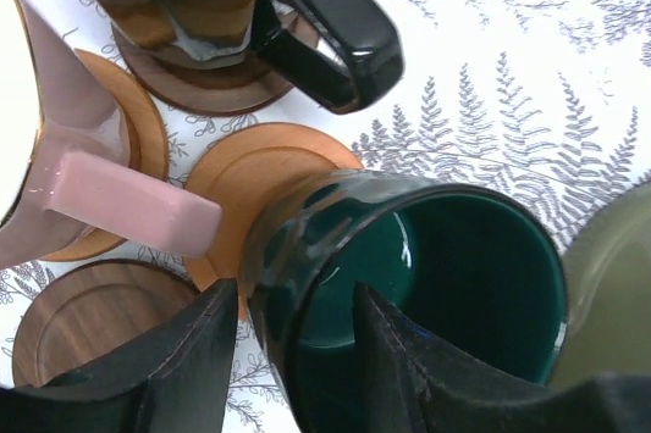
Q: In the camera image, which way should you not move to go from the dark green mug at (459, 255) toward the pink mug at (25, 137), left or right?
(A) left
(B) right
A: (B) right
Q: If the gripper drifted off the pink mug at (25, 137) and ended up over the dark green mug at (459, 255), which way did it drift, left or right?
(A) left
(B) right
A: (B) right
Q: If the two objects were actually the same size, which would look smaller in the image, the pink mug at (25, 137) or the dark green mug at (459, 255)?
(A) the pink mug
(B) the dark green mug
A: (B) the dark green mug
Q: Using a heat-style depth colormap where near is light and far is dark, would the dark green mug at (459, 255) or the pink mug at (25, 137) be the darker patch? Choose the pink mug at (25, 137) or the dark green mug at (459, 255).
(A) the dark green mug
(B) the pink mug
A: (A) the dark green mug
